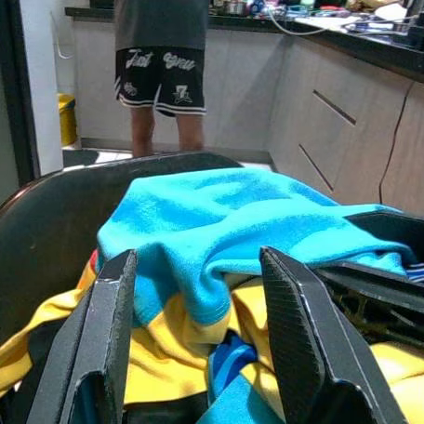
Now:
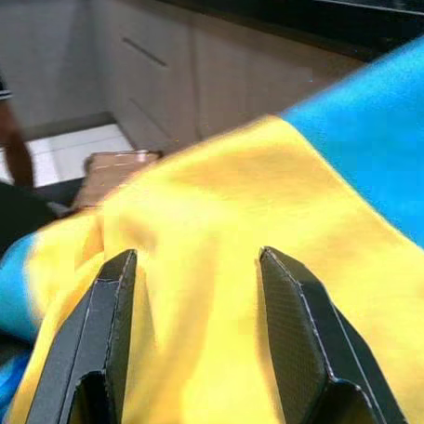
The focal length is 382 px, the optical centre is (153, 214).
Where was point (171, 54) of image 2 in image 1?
[366, 114]
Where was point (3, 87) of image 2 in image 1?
[203, 105]
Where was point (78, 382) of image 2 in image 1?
on the gripper
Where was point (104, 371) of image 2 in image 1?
on the gripper
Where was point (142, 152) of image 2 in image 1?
hidden
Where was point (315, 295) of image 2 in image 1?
on the gripper
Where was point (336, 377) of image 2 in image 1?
on the gripper
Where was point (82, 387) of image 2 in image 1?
on the gripper
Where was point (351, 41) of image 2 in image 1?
out of view
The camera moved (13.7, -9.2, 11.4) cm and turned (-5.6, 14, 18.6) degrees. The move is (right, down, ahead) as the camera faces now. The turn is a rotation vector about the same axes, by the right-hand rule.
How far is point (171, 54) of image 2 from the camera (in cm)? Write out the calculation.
Match in image 1: (366, 114)
Lens distortion: small
With the camera's turn undone = (366, 114) rotated by (5.6, -14, -18.6) degrees = (218, 38)
Shift in x = 218 − 171 = 47 px
Pixels from centre = 218 − 153 = 65 px
Depth = (focal length × move right − pixels from centre × move ahead) / shift = (382 × 13.7 − 65 × 11.4) / 47 = (5233.4 − 741) / 47 = 4492.4 / 47 = 95.6 cm
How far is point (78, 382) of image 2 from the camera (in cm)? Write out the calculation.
Match in image 1: it moves with the camera, so can't triangulate
Depth ≈ 6.6 cm
